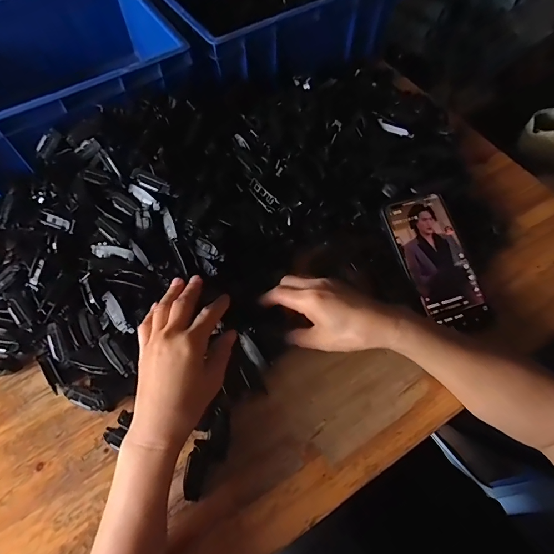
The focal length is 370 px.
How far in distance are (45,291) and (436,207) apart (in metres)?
0.447

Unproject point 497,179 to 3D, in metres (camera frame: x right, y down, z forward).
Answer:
(0.302, -0.134, 0.506)

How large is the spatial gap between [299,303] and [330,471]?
157 millimetres

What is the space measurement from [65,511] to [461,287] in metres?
0.447

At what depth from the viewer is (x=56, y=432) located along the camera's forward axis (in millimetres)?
361

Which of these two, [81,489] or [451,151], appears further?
[451,151]

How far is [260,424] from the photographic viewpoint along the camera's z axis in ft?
1.177

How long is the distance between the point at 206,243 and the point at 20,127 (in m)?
0.253

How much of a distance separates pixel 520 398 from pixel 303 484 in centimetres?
20.9

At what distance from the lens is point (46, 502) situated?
331mm

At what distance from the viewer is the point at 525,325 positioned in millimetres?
403

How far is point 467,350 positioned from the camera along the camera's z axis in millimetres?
333

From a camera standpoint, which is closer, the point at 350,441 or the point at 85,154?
the point at 350,441

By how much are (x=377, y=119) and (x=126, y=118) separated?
31.7 centimetres

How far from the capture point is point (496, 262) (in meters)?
0.441

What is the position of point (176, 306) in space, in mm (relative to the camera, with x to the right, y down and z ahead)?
(-91, 26, 334)

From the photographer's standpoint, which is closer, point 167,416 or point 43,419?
point 167,416

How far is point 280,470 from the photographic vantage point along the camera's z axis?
1.122ft

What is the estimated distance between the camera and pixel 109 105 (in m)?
0.445

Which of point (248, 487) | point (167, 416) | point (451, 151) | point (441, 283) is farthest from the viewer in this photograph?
point (451, 151)

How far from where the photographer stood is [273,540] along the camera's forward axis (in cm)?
31.7

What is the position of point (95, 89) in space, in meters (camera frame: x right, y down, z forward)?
(-0.213, -0.220, 0.433)

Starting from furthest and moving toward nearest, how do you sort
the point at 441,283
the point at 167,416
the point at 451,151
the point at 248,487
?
the point at 451,151, the point at 441,283, the point at 248,487, the point at 167,416
